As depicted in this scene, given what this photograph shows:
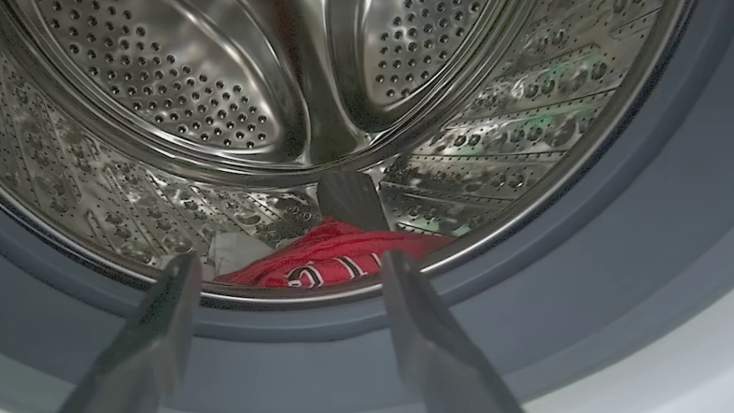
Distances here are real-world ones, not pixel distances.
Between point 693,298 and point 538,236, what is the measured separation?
0.259 feet

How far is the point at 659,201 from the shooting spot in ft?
0.714

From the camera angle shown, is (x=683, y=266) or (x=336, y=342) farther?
(x=336, y=342)

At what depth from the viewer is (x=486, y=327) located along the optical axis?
0.786 feet

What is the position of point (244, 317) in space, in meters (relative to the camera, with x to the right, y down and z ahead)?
(-0.067, 0.061, 0.243)

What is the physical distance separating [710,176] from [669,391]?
0.113 metres

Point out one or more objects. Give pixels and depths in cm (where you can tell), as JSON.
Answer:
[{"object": "grey gasket", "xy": [284, 373], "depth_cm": 22.3}, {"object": "steel drum", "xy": [284, 55]}]

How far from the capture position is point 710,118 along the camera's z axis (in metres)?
0.204

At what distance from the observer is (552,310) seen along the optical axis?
8.96 inches

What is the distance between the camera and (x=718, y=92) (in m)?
0.200

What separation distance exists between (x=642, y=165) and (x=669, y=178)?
0.051 feet

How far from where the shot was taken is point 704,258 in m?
0.190

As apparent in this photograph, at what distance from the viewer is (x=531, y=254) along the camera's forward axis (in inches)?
10.06

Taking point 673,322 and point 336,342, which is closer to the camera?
point 673,322

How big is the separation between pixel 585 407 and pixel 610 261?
78 millimetres

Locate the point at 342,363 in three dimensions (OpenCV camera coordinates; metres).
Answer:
(-0.013, 0.082, 0.236)

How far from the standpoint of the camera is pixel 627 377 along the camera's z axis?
0.229 meters
